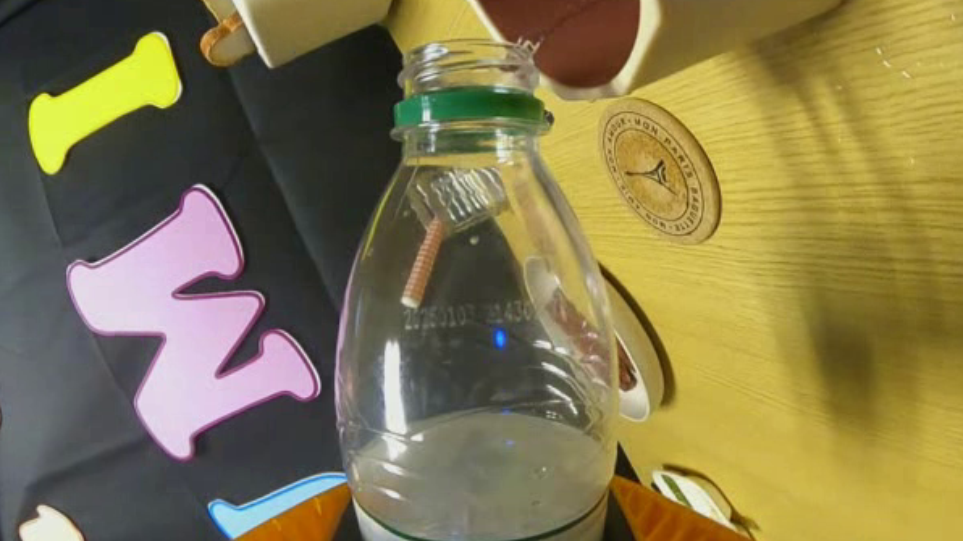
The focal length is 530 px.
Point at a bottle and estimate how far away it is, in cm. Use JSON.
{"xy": [472, 365], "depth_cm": 9.1}
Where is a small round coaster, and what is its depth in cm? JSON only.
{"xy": [660, 168], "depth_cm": 28.1}
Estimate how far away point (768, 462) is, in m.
0.331
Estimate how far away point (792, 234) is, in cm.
22.1
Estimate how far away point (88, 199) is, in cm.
60.5
